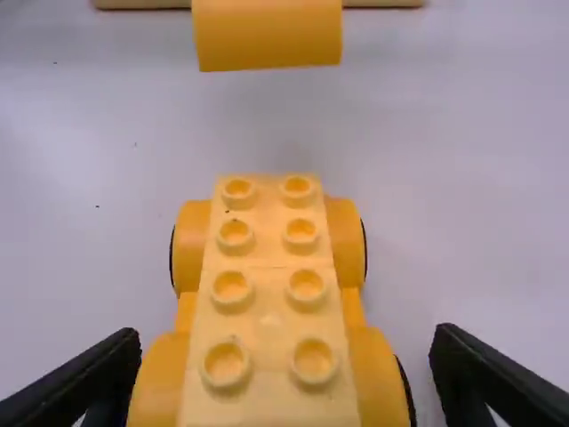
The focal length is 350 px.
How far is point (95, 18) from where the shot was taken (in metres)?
0.345

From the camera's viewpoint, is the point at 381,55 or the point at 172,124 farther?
the point at 381,55

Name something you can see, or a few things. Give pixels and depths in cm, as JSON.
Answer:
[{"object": "held block", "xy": [269, 334], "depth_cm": 7.0}]

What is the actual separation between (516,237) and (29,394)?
0.539 ft

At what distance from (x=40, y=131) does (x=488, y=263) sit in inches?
9.38

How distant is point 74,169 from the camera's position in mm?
174

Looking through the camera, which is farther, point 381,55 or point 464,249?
point 381,55

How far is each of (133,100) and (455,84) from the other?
221 mm

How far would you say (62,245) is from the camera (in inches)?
5.45

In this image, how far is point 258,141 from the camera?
192 millimetres

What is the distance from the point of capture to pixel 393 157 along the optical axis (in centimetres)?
18.2

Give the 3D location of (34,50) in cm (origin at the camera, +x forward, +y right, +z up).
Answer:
(28.6, -20.8, 13.8)

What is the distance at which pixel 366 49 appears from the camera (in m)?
0.291

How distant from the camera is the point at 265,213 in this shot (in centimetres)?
9.4

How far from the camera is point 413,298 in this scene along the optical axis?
0.123 m

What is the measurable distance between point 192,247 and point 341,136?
125 mm

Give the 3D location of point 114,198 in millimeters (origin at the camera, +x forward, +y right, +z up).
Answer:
(158, -78, 9)

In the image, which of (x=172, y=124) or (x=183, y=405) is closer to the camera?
(x=183, y=405)
